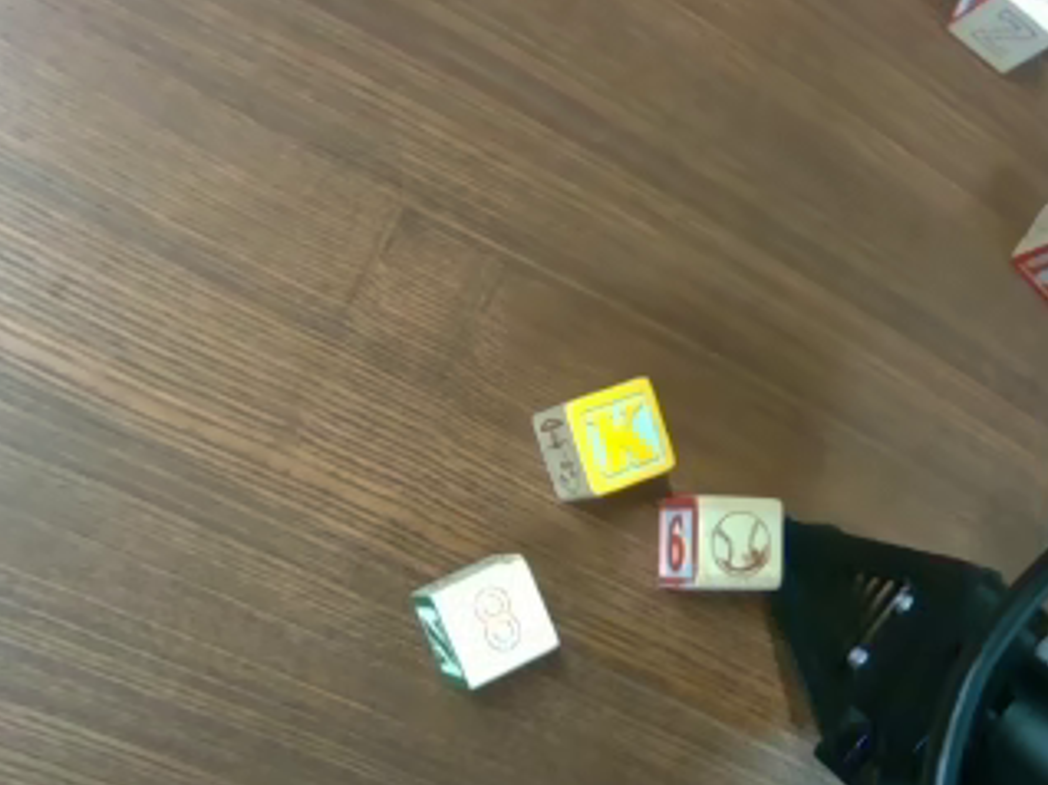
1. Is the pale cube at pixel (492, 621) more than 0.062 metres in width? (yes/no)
no
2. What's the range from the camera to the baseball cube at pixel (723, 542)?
Somewhere near 0.333 metres.
